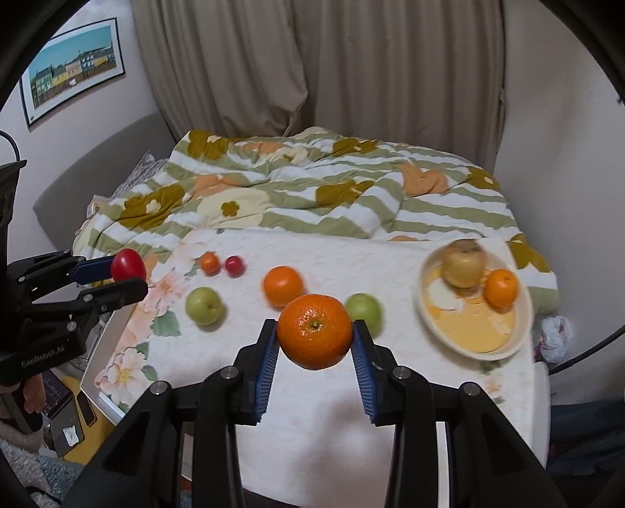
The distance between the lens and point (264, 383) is 7.8 cm.
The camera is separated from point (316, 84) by 104.0 cm.
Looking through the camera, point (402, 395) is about 6.9 cm away.
